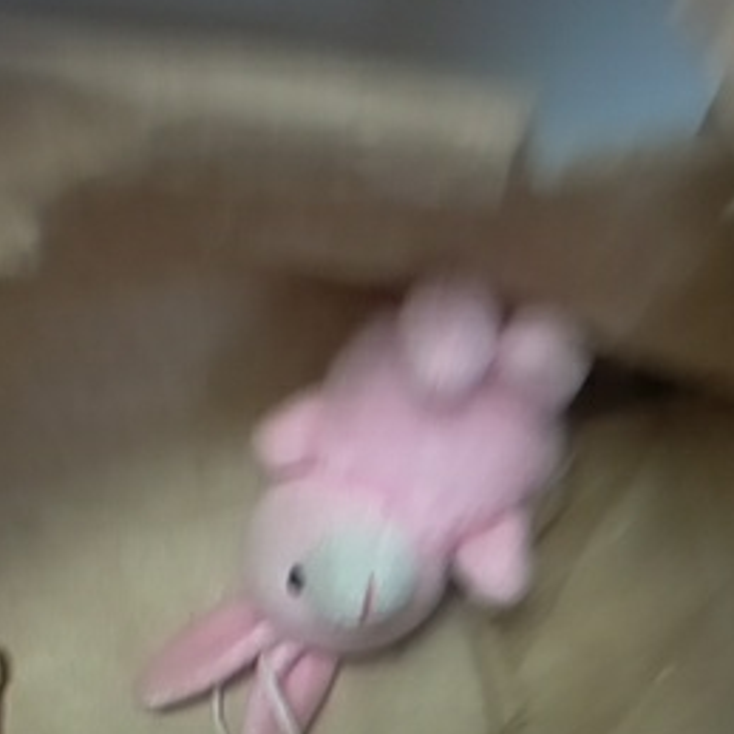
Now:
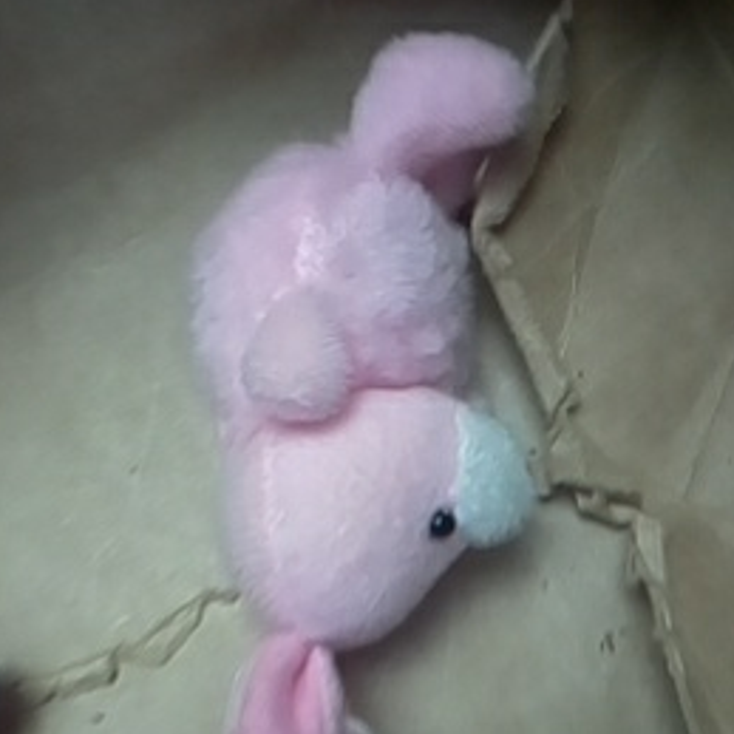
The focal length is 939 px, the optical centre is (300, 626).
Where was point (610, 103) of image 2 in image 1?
[599, 490]
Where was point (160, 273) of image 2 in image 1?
[225, 541]
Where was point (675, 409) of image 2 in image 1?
[599, 732]
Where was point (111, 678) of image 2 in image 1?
out of view
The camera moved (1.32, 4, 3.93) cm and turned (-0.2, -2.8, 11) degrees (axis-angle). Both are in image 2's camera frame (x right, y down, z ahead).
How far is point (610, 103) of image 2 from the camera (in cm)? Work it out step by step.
Match in image 1: (599, 490)
Lens distortion: too large to triangulate
Depth by eye ≈ 13.5 cm
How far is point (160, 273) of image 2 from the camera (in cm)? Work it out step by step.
Match in image 1: (225, 541)
Lens distortion: small
With the camera's turn undone = (225, 541) rotated by (0.2, 2.8, -11) degrees = (256, 549)
Parallax in y = 549 - 273 = 276 px
Pixels from centre = 549 - 626 = -77 px
Depth = (focal length × move down - pixels from centre × move ahead) / parallax = (939 × 4 - (-77) × 3.93) / 276 = (3756 - (-302.61)) / 276 = 4058.61 / 276 = 14.7 cm
